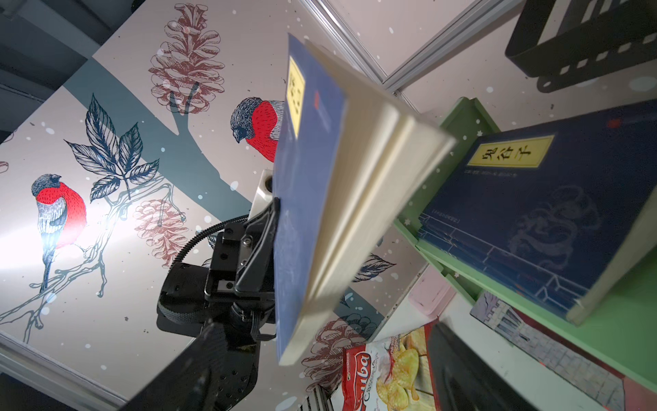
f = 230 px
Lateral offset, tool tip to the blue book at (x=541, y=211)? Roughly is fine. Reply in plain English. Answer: Best guess: 17 cm to the right.
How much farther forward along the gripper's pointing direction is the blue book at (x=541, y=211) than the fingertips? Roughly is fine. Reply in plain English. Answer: About 10 cm.
